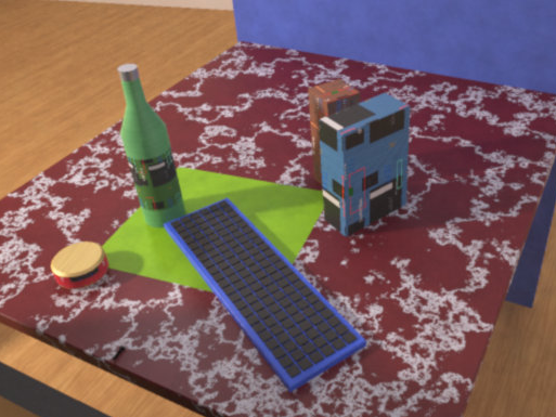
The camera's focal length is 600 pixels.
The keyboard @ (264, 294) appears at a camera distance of 0.950 m.
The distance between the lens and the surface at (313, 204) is 1.147 m.
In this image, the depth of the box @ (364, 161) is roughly 0.993 m.
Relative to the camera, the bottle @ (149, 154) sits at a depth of 1.037 m.
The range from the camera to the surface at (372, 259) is 1.012 m.
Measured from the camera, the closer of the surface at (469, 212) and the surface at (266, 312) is the surface at (266, 312).
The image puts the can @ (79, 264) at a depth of 1.021 m.
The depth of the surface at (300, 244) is 1.060 m.
